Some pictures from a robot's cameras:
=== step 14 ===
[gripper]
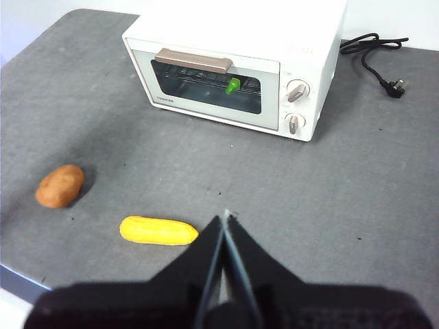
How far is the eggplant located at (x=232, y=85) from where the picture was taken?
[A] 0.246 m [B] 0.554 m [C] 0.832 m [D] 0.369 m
[B] 0.554 m

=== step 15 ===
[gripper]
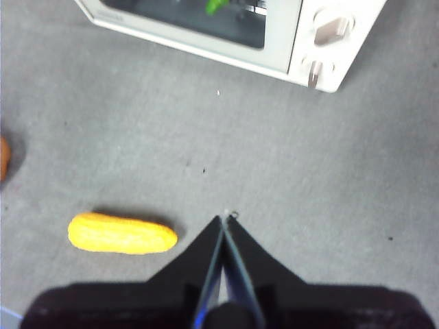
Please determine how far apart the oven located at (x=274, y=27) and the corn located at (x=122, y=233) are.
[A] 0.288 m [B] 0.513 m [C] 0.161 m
[A] 0.288 m

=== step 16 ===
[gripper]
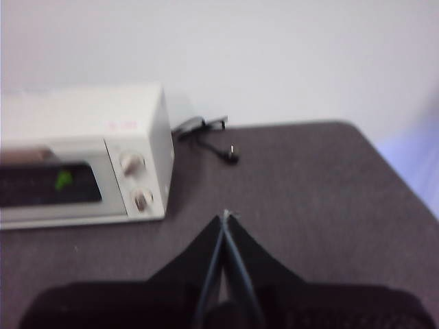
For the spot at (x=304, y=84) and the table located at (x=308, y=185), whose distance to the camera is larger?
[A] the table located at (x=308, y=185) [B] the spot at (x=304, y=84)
[B] the spot at (x=304, y=84)

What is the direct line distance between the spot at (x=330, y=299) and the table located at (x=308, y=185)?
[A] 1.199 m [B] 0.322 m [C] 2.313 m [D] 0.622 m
[D] 0.622 m

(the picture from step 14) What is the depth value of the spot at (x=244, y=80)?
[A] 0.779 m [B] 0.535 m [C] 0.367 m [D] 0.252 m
[B] 0.535 m

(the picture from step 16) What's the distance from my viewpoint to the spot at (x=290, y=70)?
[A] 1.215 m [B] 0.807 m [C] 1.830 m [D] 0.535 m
[B] 0.807 m

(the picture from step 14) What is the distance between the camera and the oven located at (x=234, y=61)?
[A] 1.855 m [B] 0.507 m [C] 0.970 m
[B] 0.507 m

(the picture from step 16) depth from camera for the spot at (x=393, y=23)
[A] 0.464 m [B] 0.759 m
[B] 0.759 m

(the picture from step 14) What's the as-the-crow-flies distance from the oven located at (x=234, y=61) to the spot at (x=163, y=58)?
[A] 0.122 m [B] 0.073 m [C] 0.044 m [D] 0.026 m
[A] 0.122 m

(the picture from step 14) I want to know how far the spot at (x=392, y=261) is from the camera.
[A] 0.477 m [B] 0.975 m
[A] 0.477 m

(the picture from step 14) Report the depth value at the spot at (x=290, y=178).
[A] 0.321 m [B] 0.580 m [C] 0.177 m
[B] 0.580 m

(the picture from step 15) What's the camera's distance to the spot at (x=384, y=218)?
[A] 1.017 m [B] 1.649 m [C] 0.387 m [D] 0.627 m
[C] 0.387 m

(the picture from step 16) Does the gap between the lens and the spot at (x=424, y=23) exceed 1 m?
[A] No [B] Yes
[A] No

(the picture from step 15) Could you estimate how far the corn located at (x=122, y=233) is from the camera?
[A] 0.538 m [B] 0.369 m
[B] 0.369 m

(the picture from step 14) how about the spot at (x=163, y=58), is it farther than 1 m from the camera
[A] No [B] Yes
[A] No

